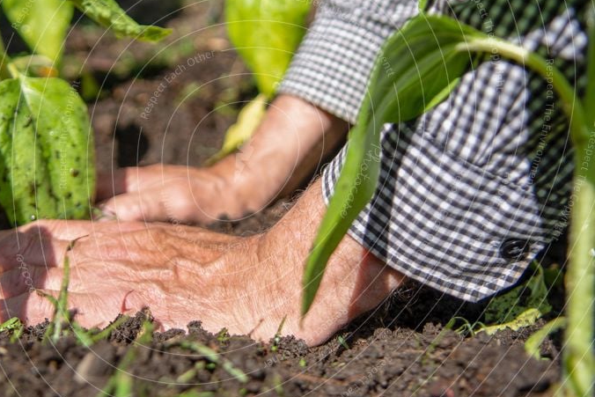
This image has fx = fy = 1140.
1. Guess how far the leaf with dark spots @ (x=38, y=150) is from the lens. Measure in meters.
Somewhere near 0.561 m.
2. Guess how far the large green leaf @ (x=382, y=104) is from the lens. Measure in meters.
Somewhere near 0.447 m.
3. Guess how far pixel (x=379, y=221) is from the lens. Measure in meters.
Somewhere near 0.502 m.
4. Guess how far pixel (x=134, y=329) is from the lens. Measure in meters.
Somewhere near 0.516 m.
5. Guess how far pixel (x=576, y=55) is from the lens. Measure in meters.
Somewhere near 0.447 m.
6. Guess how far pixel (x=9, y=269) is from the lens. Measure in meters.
Somewhere near 0.560 m.
